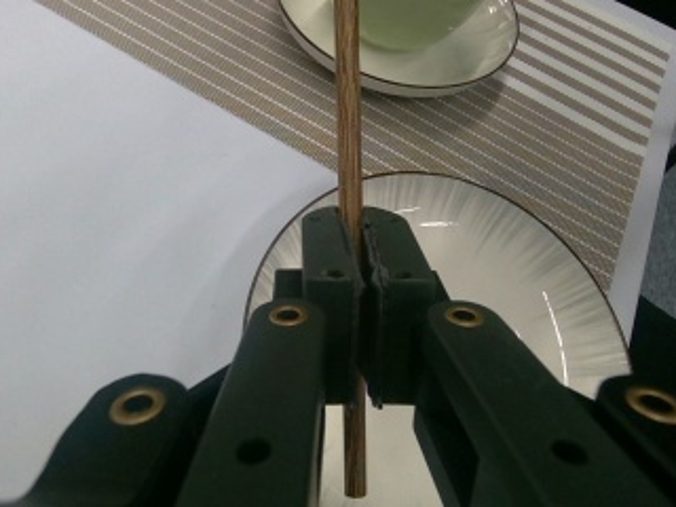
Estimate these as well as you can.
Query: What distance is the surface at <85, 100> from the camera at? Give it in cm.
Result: around 27.2 cm
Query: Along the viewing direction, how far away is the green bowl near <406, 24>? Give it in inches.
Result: around 11.4 in
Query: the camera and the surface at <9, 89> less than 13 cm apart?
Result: no
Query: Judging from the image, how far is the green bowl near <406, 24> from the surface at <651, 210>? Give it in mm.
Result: around 212 mm
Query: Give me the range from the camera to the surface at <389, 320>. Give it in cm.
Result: around 8.7 cm
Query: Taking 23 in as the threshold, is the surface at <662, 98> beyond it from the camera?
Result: no
